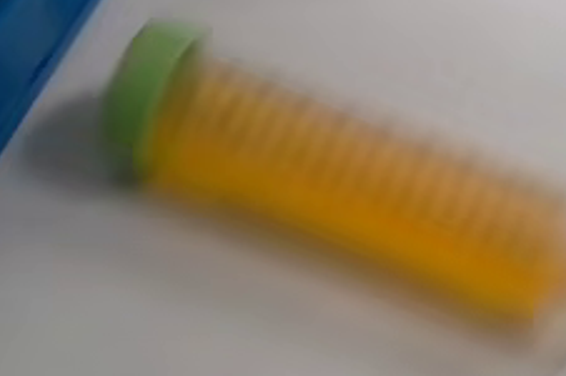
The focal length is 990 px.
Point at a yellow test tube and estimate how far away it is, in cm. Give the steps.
Pixel: (204, 129)
Edges: (333, 246), (386, 127)
Size in the image = √((386 − 333)² + (246 − 127)²) = 130 px
Physical size ≈ 2.8 cm
Depth = focal length × physical size / size in the image = 990 × 2.8 / 130 = 21.3 cm
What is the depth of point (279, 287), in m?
0.214
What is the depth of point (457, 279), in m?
0.205
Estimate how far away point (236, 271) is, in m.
0.216
